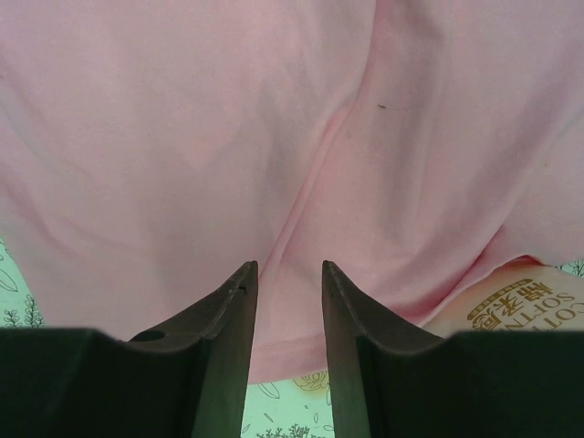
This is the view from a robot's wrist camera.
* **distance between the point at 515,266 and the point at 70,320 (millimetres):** 261
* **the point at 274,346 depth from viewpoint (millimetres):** 226
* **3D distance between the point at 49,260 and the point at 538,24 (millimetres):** 306
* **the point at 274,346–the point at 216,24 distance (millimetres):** 188
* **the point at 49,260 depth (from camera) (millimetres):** 202
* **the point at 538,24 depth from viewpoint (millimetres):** 198
